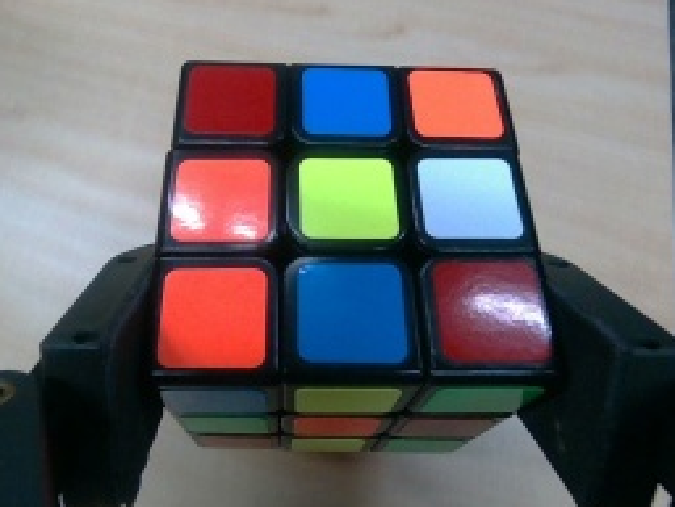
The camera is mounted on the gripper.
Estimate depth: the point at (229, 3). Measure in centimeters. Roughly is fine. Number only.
24
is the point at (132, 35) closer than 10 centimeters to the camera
No
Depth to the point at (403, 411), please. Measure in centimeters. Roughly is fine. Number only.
8
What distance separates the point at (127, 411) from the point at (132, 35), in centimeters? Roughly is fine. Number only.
19
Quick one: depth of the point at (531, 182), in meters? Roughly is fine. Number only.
0.21
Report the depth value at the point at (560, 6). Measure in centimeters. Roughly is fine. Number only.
26
